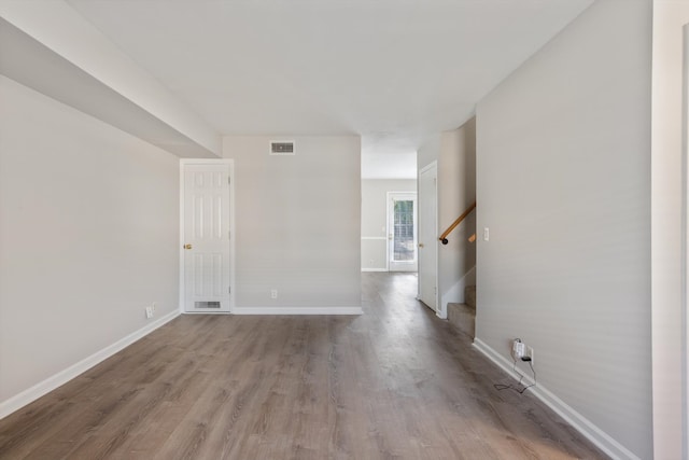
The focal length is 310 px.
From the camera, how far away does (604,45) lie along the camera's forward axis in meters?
1.73

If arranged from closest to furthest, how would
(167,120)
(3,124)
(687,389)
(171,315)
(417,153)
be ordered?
1. (687,389)
2. (3,124)
3. (167,120)
4. (171,315)
5. (417,153)

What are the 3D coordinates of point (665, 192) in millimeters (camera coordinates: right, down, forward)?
(1468, -172, 1431)

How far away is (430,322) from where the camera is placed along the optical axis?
4.05 meters

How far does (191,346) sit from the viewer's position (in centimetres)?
326

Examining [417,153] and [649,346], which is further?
[417,153]

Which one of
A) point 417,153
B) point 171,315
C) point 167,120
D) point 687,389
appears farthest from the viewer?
point 417,153

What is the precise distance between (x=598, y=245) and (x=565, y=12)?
140 cm

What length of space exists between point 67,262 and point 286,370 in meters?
2.00

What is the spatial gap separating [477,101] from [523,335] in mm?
2252

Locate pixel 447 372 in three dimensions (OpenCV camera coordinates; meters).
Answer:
(0.88, 1.21, 2.67)

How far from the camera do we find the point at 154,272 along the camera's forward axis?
3781 mm

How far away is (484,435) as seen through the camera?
1.86 meters

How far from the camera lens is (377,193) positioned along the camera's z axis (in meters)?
8.68

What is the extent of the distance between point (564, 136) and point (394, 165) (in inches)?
182

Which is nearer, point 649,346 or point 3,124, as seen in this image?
point 649,346

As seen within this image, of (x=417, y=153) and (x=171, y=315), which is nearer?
(x=171, y=315)

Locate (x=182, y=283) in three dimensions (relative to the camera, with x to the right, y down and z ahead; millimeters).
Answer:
(-2294, 762, 4434)

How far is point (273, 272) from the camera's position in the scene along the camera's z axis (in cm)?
445

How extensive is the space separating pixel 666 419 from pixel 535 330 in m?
0.89

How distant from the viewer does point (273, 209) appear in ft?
14.6

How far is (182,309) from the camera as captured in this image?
444 cm

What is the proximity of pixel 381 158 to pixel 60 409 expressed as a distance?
5282 mm
